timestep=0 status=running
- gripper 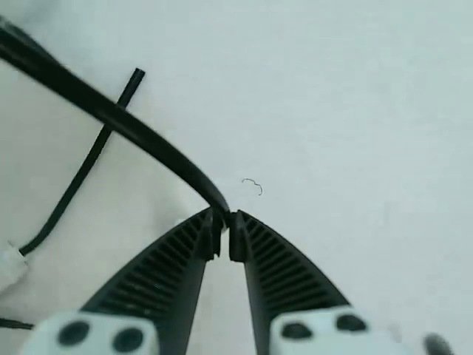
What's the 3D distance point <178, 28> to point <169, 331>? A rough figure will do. 15 centimeters.
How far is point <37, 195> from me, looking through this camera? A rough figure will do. 20 centimeters.
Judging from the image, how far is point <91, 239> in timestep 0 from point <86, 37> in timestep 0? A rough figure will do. 11 centimeters.
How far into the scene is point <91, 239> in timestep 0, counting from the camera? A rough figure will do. 20 centimeters.
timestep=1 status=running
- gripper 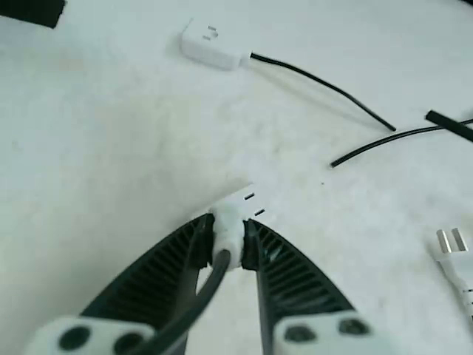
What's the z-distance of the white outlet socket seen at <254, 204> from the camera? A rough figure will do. 22 centimeters.
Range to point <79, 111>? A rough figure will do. 24 centimeters.
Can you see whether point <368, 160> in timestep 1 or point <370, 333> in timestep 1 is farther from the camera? Point <368, 160> in timestep 1.
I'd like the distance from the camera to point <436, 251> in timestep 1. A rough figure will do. 22 centimeters.
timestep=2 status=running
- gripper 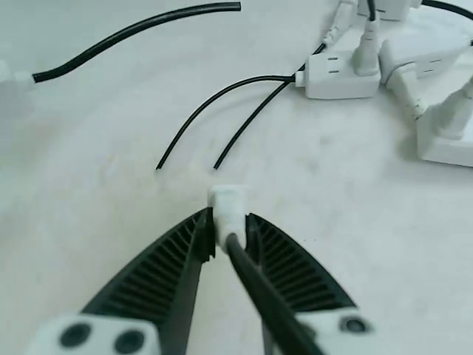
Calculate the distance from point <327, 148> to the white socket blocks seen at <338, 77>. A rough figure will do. 5 centimeters.
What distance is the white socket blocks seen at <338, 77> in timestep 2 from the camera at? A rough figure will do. 24 centimeters.
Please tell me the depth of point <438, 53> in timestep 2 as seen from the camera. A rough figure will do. 22 centimeters.
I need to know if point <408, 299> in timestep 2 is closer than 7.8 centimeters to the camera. No.
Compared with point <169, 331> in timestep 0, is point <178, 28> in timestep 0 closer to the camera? No.
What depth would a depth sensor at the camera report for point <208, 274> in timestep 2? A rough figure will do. 20 centimeters.
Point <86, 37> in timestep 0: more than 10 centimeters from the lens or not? Yes.
